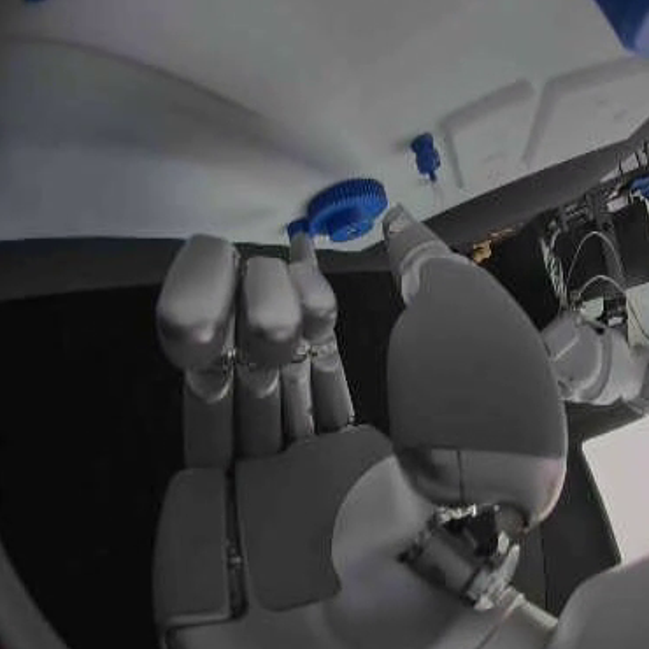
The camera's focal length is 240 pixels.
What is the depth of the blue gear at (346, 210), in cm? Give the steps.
Actual span: about 5.5 cm
Edges: (309, 223), (386, 197)
Span in pixels = sqrt((386 - 309)^2 + (223 - 197)^2) = 81 px
Depth = focal length * actual span / span in pixels = 240 * 5.5 / 81 = 16.3 cm
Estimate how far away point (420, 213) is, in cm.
25.7
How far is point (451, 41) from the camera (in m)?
0.063
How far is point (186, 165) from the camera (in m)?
0.081
